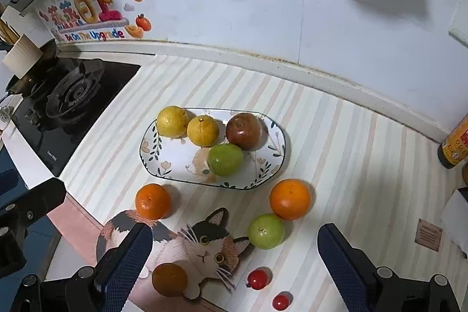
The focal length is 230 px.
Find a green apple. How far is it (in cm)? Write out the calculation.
Position in the image: (225, 159)
Opposite edges: (207, 154), (241, 165)
Span in the image = √((241 - 207)² + (165 - 154)²) = 36 px
True span ≈ 5.9 cm
Depth = focal length × true span / span in the image = 230 × 5.9 / 36 = 37.7 cm
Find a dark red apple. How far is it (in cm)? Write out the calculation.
Position in the image: (244, 131)
Opposite edges: (228, 122), (260, 138)
Span in the image = √((260 - 228)² + (138 - 122)²) = 36 px
True span ≈ 6.2 cm
Depth = focal length × true span / span in the image = 230 × 6.2 / 36 = 39.6 cm
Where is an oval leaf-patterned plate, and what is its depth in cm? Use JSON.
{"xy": [274, 167], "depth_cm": 37.6}
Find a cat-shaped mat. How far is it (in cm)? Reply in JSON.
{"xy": [199, 246], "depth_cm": 35.4}
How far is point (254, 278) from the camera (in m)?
0.300
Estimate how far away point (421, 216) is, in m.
0.314
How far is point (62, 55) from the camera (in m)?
0.811
